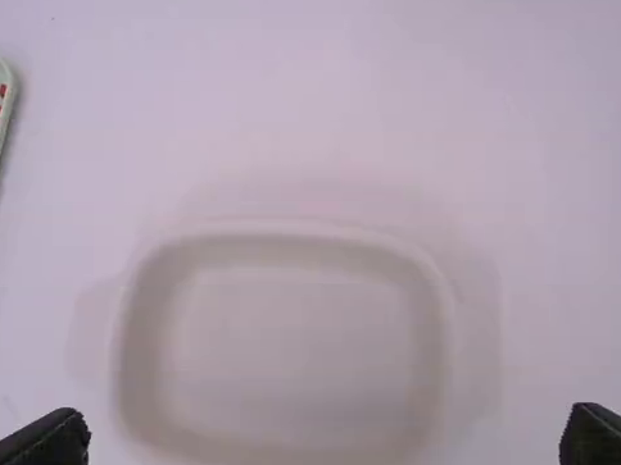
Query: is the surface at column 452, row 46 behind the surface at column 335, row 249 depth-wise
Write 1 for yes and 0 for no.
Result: 1
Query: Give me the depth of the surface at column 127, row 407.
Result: 11.1 in
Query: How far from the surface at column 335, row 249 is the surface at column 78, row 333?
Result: 6.9 in
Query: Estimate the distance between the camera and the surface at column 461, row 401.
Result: 11.7 in
